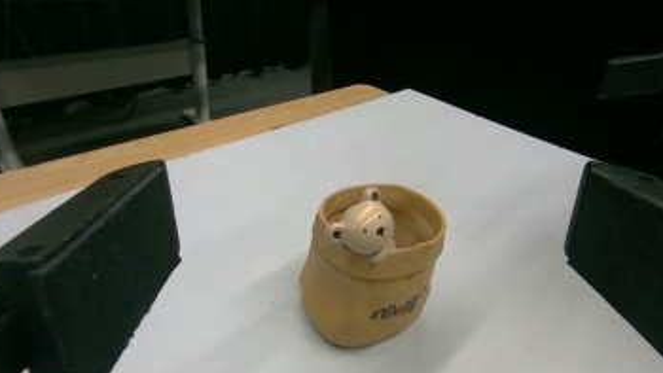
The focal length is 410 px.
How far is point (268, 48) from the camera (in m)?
2.542
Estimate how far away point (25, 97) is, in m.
1.428
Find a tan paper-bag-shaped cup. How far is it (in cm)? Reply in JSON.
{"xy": [364, 294], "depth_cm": 23.0}
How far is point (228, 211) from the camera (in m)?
0.361
